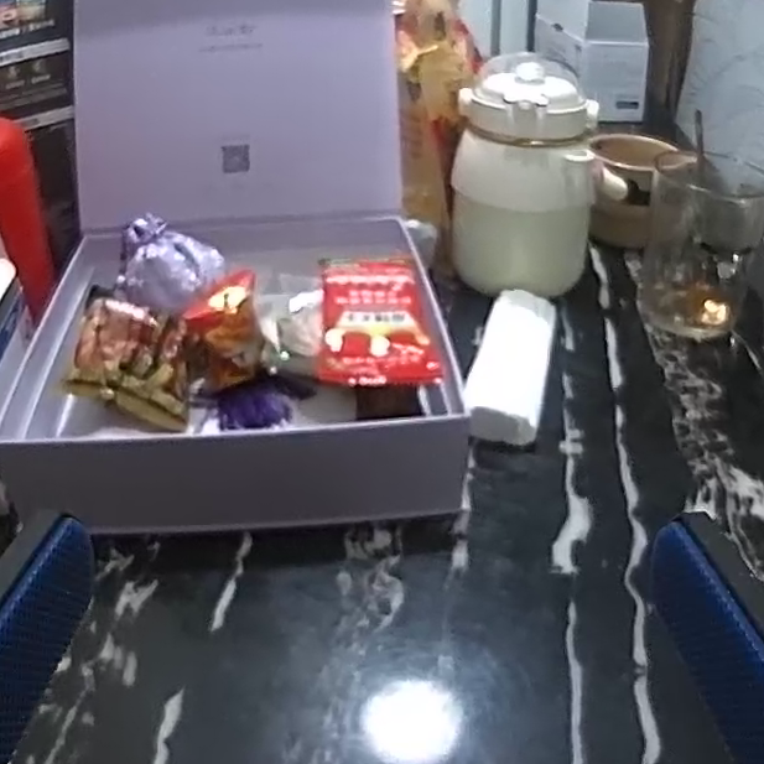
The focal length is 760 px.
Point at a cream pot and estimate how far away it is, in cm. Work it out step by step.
Pixel: (526, 187)
Edge pixels: (452, 168), (594, 182)
Span in the image = √((594 - 452)² + (182 - 168)²) = 143 px
True span ≈ 9.5 cm
Depth = focal length · true span / span in the image = 760 · 9.5 / 143 = 50.5 cm
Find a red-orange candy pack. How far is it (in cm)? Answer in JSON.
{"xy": [225, 329], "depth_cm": 41.3}
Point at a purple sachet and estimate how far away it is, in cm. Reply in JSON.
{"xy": [170, 258], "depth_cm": 44.7}
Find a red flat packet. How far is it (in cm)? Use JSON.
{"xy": [378, 323], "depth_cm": 39.4}
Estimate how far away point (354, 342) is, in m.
0.380
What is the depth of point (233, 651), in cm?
28.9
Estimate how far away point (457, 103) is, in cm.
51.7
